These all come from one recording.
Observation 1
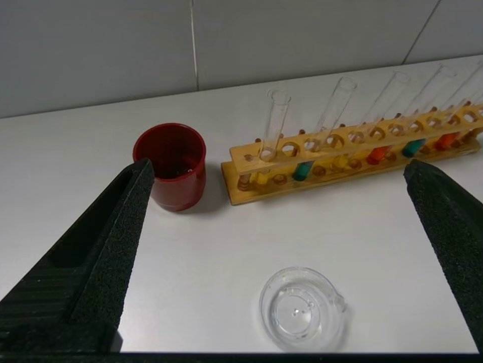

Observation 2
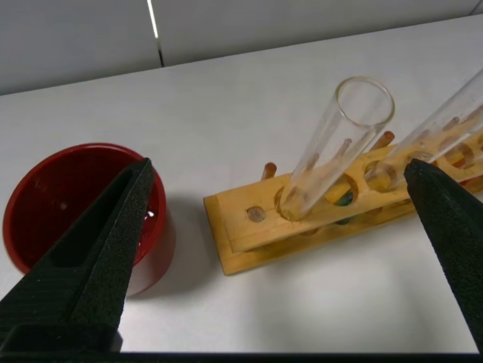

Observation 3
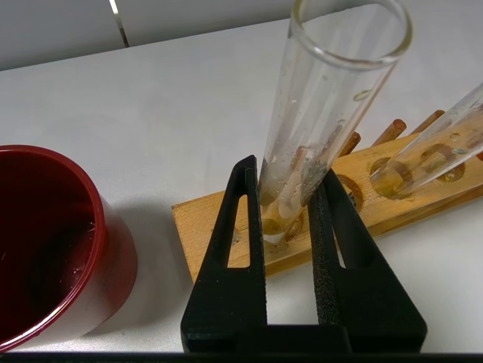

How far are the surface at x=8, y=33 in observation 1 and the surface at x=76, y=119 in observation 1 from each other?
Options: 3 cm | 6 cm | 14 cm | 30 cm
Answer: 14 cm
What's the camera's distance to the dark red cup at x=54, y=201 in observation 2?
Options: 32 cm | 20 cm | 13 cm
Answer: 20 cm
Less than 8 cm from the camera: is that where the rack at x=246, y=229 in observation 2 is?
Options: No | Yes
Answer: No
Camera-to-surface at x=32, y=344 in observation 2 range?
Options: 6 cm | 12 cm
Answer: 6 cm
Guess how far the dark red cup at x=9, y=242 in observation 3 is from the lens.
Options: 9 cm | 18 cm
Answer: 18 cm
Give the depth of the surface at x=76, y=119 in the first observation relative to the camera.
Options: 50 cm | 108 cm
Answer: 50 cm
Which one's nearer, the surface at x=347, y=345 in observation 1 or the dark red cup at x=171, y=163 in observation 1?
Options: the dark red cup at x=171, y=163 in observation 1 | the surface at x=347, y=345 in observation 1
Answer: the surface at x=347, y=345 in observation 1
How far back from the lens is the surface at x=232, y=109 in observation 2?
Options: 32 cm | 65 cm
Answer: 32 cm
